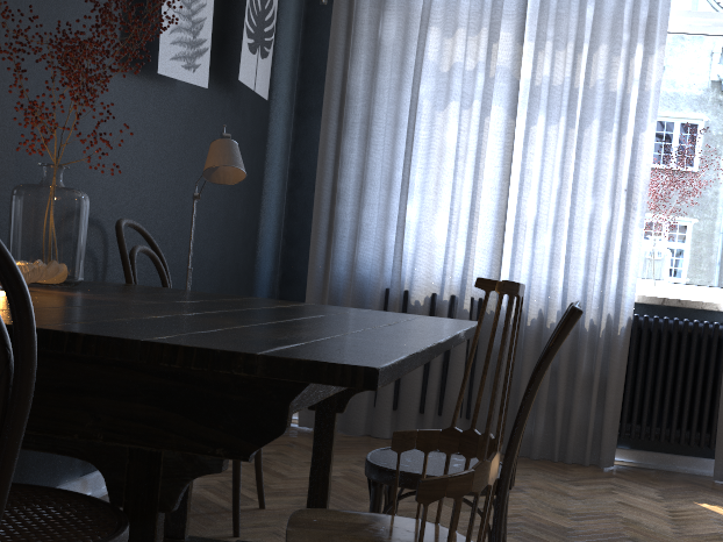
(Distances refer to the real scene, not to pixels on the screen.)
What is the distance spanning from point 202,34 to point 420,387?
82.2 inches

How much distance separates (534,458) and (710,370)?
0.93m

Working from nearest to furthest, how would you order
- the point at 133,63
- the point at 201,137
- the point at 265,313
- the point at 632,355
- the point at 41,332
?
the point at 41,332, the point at 265,313, the point at 133,63, the point at 201,137, the point at 632,355

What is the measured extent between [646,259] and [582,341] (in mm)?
528

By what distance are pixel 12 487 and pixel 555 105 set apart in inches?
147

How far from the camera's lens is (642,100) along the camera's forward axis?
4796 millimetres

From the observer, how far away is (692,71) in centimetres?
517

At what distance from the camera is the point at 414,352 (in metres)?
1.59

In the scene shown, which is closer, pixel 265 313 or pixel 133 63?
pixel 265 313

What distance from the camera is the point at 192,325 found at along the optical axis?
171 cm

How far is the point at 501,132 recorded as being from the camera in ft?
16.4

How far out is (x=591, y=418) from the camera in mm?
4811

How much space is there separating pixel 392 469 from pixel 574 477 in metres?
2.45

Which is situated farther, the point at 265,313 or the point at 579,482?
the point at 579,482

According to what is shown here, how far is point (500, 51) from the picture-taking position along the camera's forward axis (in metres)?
5.00

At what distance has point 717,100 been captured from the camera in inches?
202

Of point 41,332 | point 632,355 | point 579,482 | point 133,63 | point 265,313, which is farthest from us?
point 632,355

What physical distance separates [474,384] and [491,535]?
270cm

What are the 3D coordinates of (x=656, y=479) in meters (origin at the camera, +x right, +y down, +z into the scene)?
(1.36, 0.96, 4.66)

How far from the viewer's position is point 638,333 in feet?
16.4

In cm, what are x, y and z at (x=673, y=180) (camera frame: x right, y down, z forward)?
(157, -45, 518)

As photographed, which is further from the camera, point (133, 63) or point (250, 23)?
point (250, 23)

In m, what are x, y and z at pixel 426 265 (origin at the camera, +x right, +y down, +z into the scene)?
(0.31, -0.02, 5.02)
